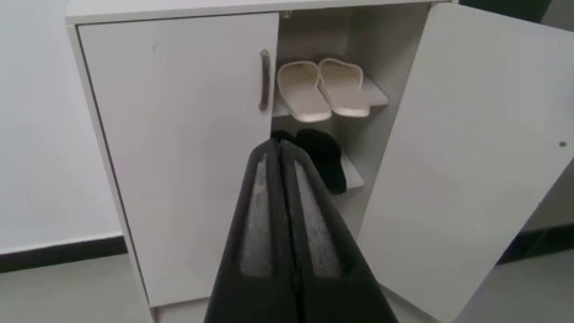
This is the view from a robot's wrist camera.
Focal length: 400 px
Operator: Guess how far the point at (202,25) is from the lens.
Robot: 47.2 cm
Operator: For the point at (568,305) and the point at (106,189), which is farther from the camera?
Robot: The point at (568,305)
Operator: depth check: the point at (339,117) beyond the point at (514,80)?
Robot: Yes
Operator: Can you estimate how far the point at (568,305) is from the point at (202,25)?
Robot: 120.4 cm
Operator: What's the range from the camera to the point at (108,242)?
Robot: 101.2 cm
Operator: Length of the straight line joining the point at (108,242) and the point at (339,117)?
Robot: 67.0 cm
Operator: Can you tell how far the point at (467,243) is from the camera?
Robot: 74.0 cm
